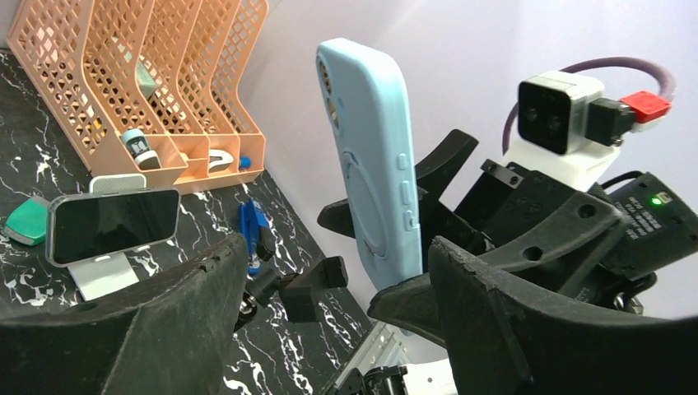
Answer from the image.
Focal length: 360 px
Annotating this image, I draw a line starting at the phone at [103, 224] and ending at the gripper. Does it head right or left?
a) left
b) right
-> b) right
Splitting the image down the middle and listing items per half, on which half's list, left or right, does the small white stand at [103, 275] appear?
a) right
b) left
-> b) left
Would a leftward sideways sweep of the gripper, in the camera's view, be the direction that could clip the phone?
a) yes
b) no
-> a) yes
